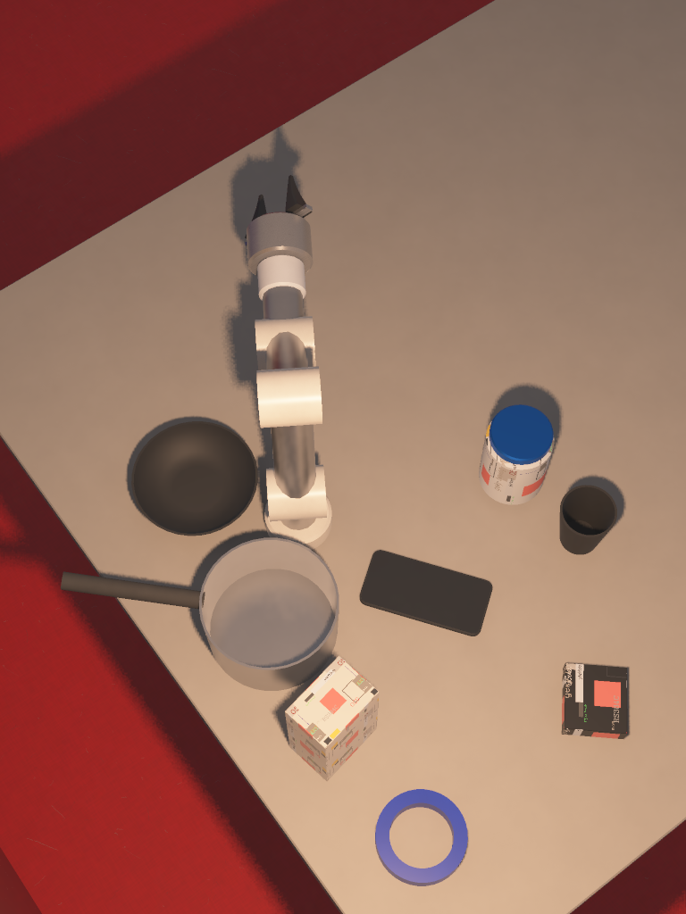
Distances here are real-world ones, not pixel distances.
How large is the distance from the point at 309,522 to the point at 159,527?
19.3cm

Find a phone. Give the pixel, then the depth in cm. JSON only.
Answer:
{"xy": [426, 593], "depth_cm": 184.3}

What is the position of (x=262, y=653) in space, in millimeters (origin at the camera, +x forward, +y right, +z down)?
(1812, -102, 248)

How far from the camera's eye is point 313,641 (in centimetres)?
181.9

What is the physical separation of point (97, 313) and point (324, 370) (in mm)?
334

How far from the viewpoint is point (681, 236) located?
2.090 metres

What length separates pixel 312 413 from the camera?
1.646 meters

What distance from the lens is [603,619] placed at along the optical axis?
1.836 m

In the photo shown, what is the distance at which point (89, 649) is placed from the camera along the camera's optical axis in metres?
2.605

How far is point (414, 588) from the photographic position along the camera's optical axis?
6.054ft

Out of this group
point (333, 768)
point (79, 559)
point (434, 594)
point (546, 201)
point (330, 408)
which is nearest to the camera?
point (333, 768)

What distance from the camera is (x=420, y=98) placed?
7.219 ft

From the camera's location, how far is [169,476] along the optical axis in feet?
6.297

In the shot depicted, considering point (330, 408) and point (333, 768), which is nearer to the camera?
point (333, 768)

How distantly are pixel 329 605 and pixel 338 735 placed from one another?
0.261 metres

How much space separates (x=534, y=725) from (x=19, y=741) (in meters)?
1.117

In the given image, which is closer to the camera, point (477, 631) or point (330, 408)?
point (477, 631)

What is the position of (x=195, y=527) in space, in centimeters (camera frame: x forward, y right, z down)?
(187.8, -19.3, 9.1)
